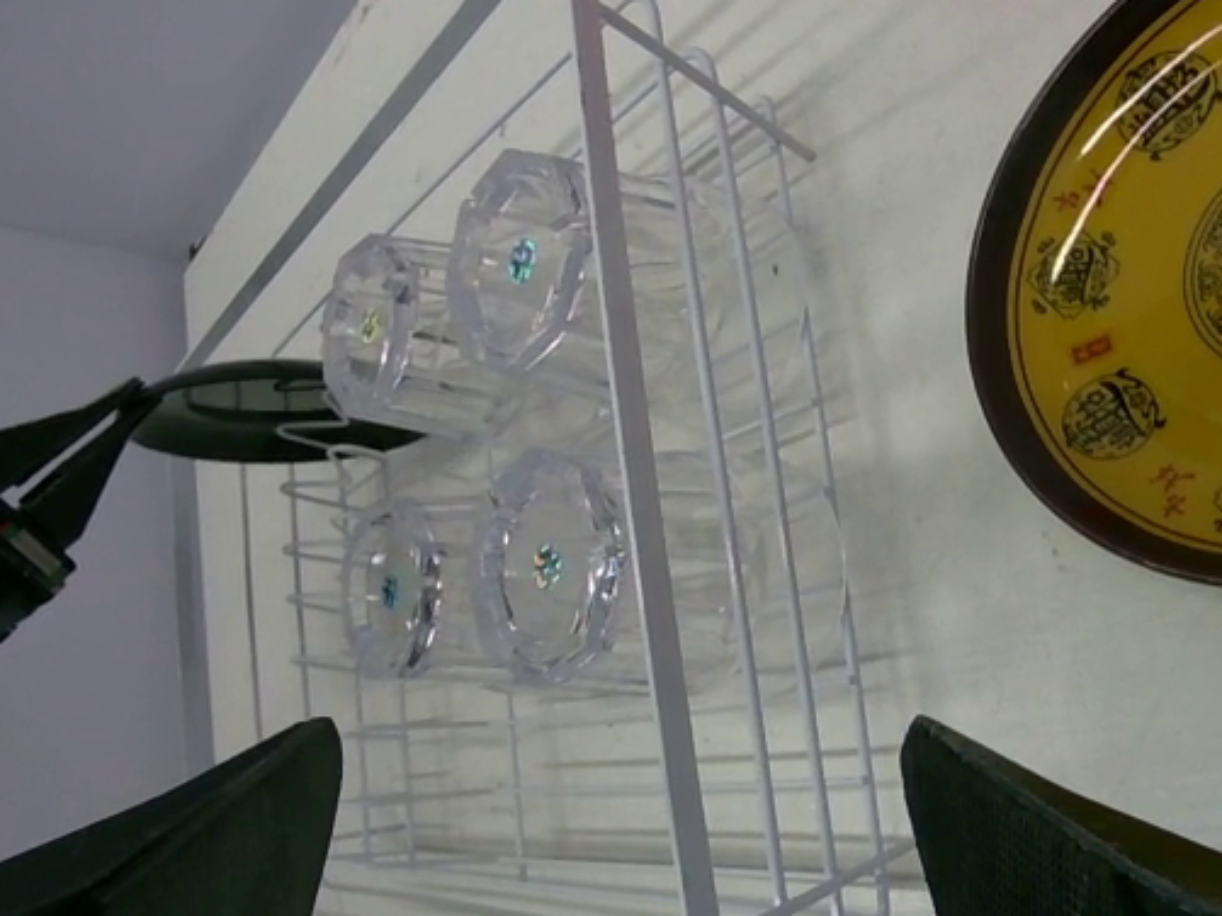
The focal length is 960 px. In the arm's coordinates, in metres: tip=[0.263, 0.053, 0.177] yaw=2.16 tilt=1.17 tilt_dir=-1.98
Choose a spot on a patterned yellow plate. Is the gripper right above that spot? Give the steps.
Patterned yellow plate: at (1174, 297)
Going straight down, the gripper lands at: (1114, 652)
Gap right in the picture: about 0.019 m
Gap up in the picture: about 0.088 m
Picture right, in the arm's axes = (cos(yaw), sin(yaw)) = (cos(2.16), sin(2.16)) = (-0.556, 0.831)
Picture up, in the arm's axes = (-sin(yaw), cos(yaw)) = (-0.831, -0.556)
Move = gap right * picture right + gap up * picture up = 0.019 * (-0.556, 0.831) + 0.088 * (-0.831, -0.556) = (-0.084, -0.033) m
Goal = tip + move = (0.263, 0.053) + (-0.084, -0.033) = (0.179, 0.020) m
Distance to move = sqrt((-0.084)^2 + (-0.033)^2) = 0.090 m
Lined up (within 0.02 m)? 0.090 >= 0.02, so no
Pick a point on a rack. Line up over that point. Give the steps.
Rack: at (581, 846)
Going straight down, the gripper lands at: (1114, 652)
Gap right in the picture: about -0.235 m
Gap up in the picture: about -0.099 m
Picture right, in the arm's axes = (cos(yaw), sin(yaw)) = (cos(2.16), sin(2.16)) = (-0.556, 0.831)
Picture up, in the arm's axes = (-sin(yaw), cos(yaw)) = (-0.831, -0.556)
Move = gap right * picture right + gap up * picture up = -0.235 * (-0.556, 0.831) + (-0.099) * (-0.831, -0.556) = (0.213, -0.140) m
Goal = tip + move = (0.263, 0.053) + (0.213, -0.140) = (0.476, -0.087) m
Distance to move = sqrt(0.213^2 + (-0.140)^2) = 0.255 m
Already lined up (within 0.02 m)? 0.255 >= 0.02, so no
